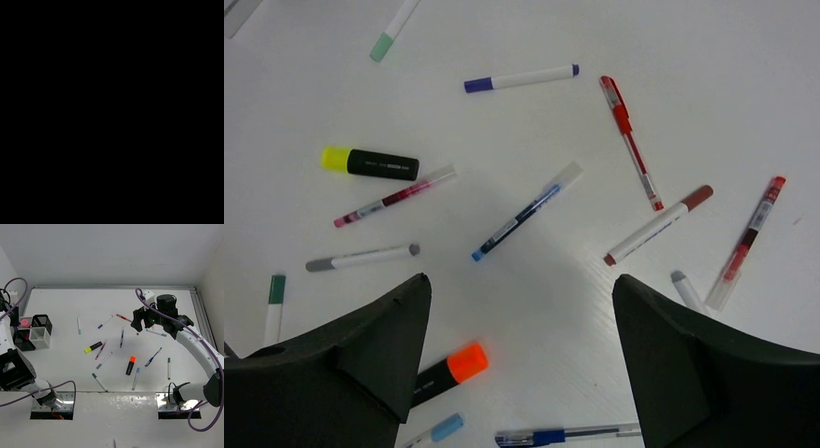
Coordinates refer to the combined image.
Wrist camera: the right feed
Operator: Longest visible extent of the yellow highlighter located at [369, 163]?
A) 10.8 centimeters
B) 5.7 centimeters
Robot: A) 10.8 centimeters
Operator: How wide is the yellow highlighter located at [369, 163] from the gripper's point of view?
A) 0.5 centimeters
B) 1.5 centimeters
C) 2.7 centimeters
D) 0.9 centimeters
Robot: C) 2.7 centimeters
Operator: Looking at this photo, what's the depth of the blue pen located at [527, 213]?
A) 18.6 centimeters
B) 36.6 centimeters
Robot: B) 36.6 centimeters
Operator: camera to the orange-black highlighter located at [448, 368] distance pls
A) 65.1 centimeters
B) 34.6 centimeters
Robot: B) 34.6 centimeters
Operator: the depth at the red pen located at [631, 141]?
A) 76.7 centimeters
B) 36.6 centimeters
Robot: B) 36.6 centimeters
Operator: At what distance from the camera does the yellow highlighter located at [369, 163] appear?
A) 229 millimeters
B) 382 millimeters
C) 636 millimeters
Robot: B) 382 millimeters
